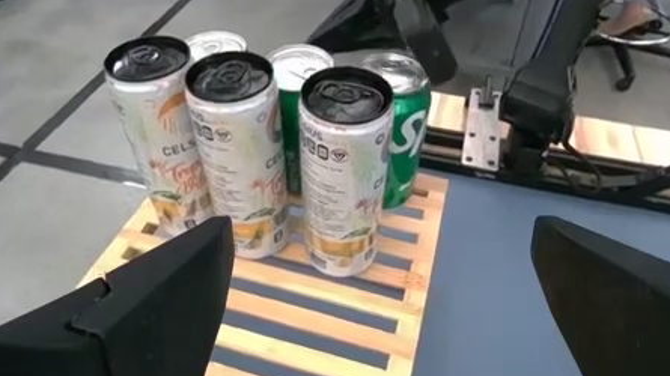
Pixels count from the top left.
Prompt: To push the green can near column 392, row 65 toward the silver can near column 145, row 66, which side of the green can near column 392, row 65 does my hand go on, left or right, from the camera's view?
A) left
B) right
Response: B

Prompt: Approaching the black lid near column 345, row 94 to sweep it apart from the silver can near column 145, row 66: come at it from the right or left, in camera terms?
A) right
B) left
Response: B

